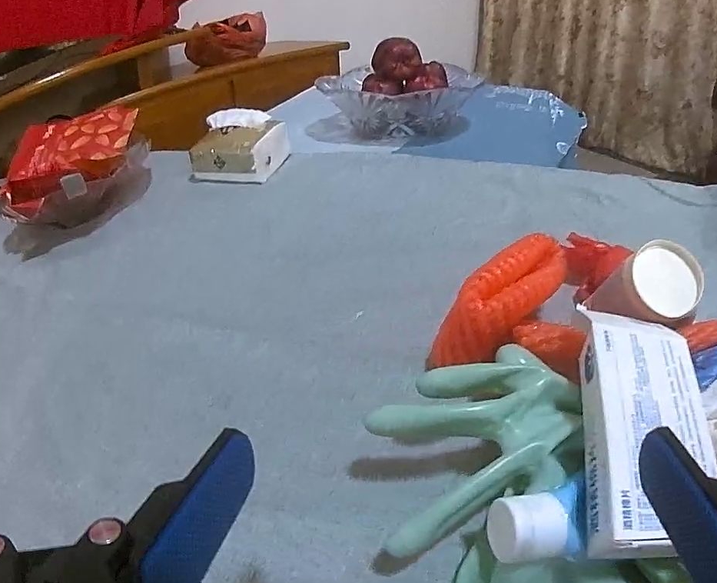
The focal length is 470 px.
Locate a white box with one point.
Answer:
(635, 431)

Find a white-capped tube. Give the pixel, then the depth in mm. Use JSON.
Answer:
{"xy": [532, 527], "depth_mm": 152}

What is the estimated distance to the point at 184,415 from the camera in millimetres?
284

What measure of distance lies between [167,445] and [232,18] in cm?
139.2

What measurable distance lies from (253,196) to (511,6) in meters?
2.252

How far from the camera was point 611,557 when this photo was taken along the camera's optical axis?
0.137m

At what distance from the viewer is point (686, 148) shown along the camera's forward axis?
1709 mm

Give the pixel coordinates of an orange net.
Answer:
(506, 291)

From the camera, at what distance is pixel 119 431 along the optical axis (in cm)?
27.6

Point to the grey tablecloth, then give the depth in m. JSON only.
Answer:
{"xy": [137, 353], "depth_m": 0.338}

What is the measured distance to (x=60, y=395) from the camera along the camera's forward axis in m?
0.305

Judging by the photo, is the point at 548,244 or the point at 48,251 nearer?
the point at 548,244

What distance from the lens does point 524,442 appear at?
0.189 meters

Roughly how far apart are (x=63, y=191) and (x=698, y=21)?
2.256 meters

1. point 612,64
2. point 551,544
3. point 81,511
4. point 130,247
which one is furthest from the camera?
point 612,64

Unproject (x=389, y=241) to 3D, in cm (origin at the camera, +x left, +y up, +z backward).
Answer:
(-2.8, 4.6, -43.3)

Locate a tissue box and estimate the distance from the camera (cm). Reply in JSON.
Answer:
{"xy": [241, 154], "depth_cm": 57.2}

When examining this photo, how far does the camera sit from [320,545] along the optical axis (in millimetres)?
207

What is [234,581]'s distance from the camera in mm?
193

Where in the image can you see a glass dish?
(68, 162)

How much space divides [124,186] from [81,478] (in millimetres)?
493

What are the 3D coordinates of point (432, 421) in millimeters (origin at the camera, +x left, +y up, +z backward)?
(-31, -56, -199)

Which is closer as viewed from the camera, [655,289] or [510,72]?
[655,289]
